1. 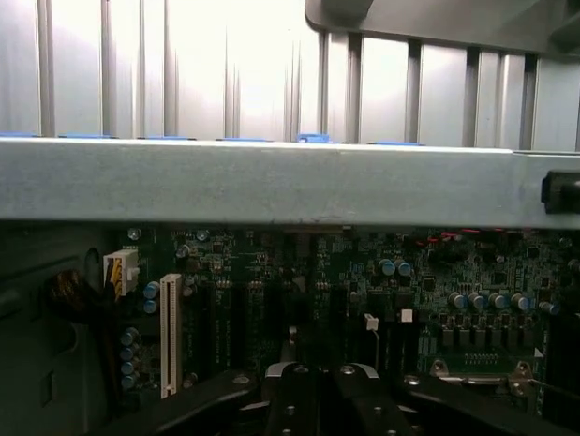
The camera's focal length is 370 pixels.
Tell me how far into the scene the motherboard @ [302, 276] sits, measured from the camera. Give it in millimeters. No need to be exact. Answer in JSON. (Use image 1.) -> {"answer_mm": 229}
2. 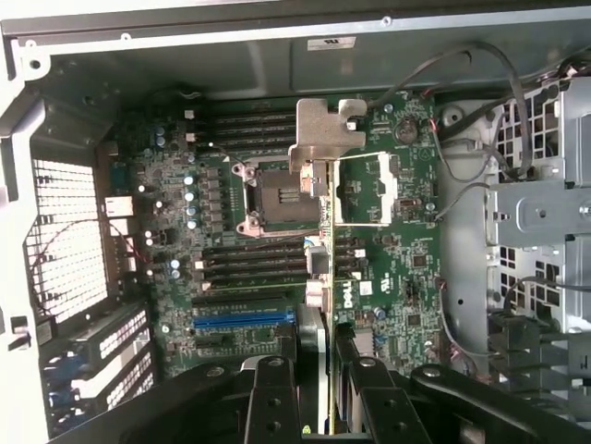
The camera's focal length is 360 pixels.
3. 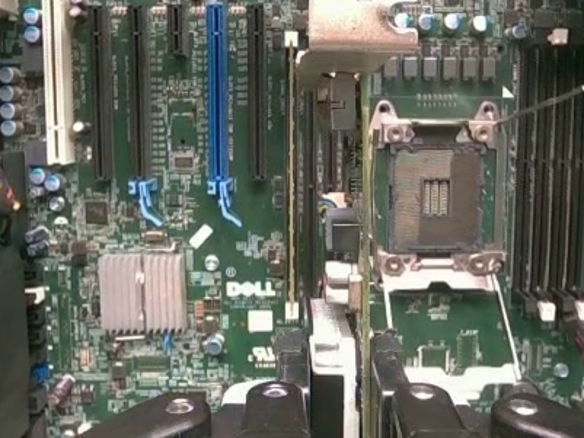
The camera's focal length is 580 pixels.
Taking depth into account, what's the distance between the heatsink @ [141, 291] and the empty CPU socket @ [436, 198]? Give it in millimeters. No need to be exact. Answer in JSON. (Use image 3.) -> {"answer_mm": 165}
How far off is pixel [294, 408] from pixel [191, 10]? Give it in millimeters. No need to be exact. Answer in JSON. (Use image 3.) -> {"answer_mm": 241}
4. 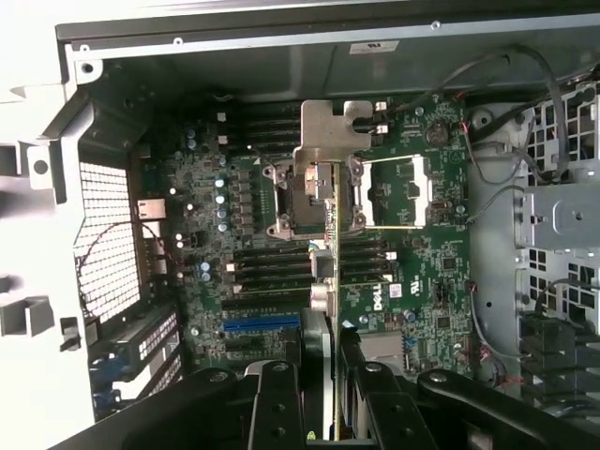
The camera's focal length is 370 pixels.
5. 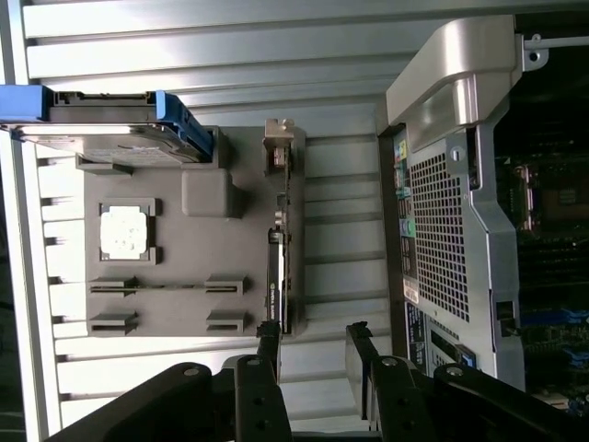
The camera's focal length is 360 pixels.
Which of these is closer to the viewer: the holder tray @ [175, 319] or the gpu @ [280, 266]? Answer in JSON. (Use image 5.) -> {"answer": "gpu"}
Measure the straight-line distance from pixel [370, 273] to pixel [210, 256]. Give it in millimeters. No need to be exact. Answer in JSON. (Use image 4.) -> {"answer_mm": 154}
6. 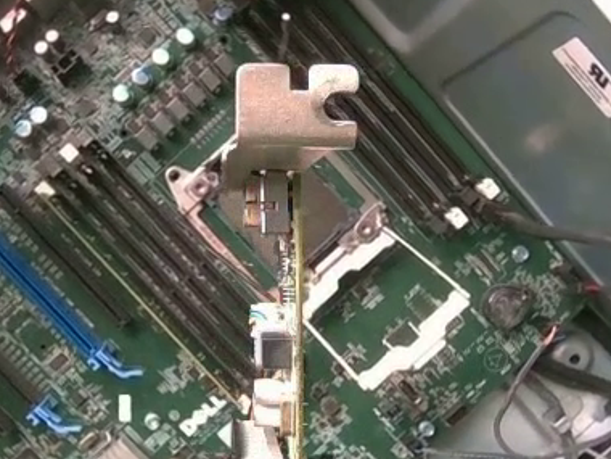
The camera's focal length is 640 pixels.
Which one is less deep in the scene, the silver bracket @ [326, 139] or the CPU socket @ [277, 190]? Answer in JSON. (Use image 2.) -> {"answer": "silver bracket"}
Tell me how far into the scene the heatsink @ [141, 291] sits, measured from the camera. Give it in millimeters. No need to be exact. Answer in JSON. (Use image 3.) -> {"answer_mm": 311}
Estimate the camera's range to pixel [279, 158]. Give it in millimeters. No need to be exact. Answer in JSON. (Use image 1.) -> {"answer_mm": 76}
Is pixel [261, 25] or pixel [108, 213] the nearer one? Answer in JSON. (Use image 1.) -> {"answer": "pixel [108, 213]"}
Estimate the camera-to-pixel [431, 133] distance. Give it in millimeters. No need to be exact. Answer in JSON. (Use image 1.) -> {"answer_mm": 244}
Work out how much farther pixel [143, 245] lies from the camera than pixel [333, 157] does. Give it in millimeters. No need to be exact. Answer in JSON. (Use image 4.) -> {"answer_mm": 195}
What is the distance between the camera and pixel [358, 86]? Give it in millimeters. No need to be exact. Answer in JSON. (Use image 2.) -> {"answer_mm": 327}
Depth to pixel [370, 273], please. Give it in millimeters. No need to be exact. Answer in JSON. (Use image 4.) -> {"answer_mm": 352}
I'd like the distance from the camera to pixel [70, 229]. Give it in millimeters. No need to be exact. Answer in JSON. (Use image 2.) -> {"answer_mm": 268}
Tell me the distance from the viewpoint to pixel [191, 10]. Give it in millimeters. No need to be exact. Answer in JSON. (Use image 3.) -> {"answer_mm": 292}
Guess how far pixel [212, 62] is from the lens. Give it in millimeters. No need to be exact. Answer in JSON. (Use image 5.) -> {"answer_mm": 363}
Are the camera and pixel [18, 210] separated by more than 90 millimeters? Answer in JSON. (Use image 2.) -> {"answer": true}
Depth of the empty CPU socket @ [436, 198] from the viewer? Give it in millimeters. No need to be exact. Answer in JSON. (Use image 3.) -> {"answer_mm": 308}
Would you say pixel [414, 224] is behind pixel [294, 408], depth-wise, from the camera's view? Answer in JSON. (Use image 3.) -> {"answer": true}
